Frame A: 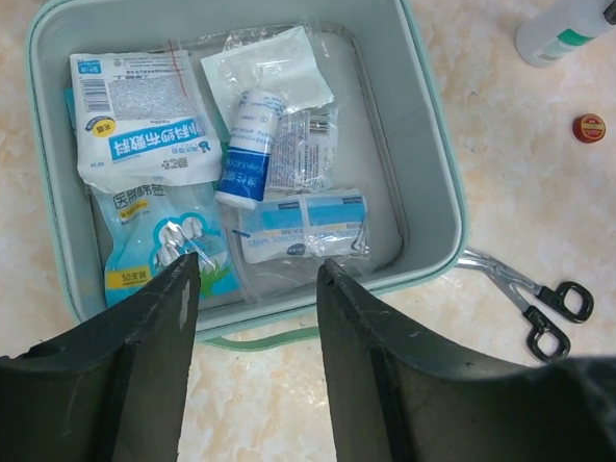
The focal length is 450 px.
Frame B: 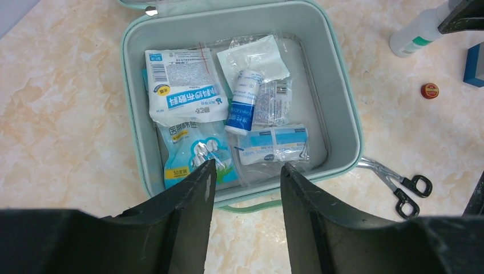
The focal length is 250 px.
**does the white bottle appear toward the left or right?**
right

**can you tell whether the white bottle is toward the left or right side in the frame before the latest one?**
right

